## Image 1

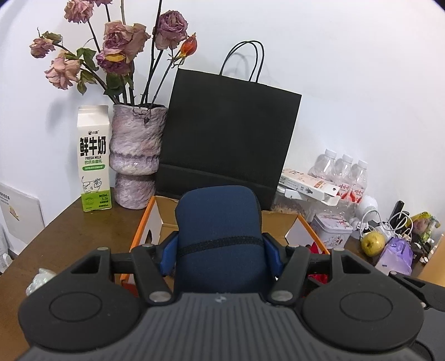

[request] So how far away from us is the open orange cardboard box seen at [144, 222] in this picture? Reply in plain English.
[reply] 0.318 metres or so.
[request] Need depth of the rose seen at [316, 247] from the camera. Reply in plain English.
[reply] Maybe 0.367 metres.
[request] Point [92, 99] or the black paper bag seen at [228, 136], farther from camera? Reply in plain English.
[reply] point [92, 99]
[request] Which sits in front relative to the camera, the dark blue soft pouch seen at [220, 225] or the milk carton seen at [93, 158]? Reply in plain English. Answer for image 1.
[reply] That would be the dark blue soft pouch.
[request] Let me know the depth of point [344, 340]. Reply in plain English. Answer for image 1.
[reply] It's roughly 0.035 metres from the lens.
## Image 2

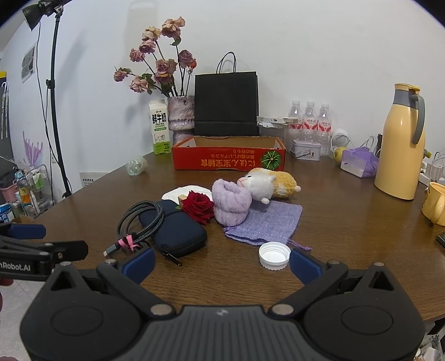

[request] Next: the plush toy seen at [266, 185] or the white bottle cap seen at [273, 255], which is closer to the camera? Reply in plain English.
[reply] The white bottle cap, it seems.
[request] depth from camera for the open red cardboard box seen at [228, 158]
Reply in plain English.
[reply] I'd estimate 0.573 metres.
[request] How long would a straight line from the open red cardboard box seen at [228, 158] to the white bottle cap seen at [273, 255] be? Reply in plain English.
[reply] Best guess: 0.381 metres.
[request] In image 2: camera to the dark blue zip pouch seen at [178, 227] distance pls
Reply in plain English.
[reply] Approximately 0.284 metres.
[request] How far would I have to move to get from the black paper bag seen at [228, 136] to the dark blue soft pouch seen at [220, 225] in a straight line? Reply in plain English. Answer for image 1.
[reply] Just about 0.292 metres.
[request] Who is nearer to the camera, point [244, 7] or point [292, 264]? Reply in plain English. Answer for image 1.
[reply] It's point [292, 264].
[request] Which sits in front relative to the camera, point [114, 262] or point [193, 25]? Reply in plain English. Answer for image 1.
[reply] The closer one is point [114, 262].
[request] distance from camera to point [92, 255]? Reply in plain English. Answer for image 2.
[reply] Estimated at 0.264 metres.
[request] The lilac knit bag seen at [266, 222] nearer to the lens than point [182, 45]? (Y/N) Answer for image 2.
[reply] Y
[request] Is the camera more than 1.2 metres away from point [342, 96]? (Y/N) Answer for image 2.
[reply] N
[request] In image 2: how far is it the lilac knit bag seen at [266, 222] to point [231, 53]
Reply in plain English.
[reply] I get 0.780 metres.
